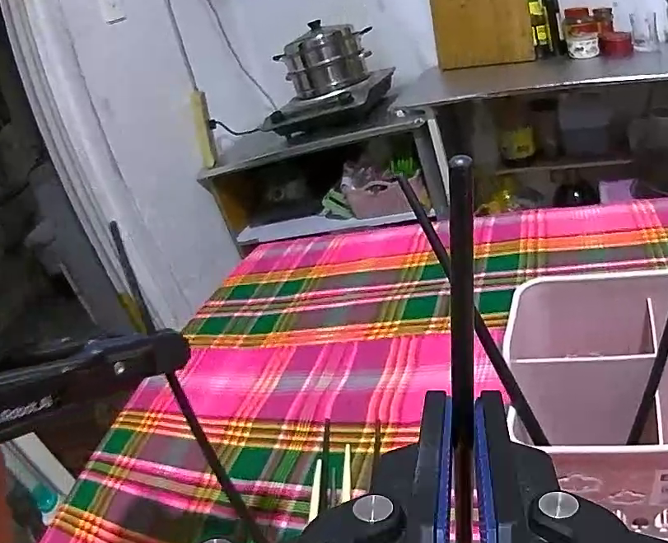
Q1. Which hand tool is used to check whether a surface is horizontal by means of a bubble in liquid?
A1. A spirit level

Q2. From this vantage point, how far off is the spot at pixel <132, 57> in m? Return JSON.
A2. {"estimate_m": 1.31}

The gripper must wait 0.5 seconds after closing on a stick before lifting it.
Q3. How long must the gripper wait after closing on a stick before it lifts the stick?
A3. The gripper must wait 0.5 seconds before lifting the stick.

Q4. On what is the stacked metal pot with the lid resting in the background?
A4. On a flat cooktop

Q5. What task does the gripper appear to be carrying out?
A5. It appears to be sorting thin sticks, possibly chopsticks, into a divided container.

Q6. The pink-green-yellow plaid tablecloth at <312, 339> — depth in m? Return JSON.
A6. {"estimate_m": 0.55}

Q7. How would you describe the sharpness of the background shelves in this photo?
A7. Somewhat soft and blurry

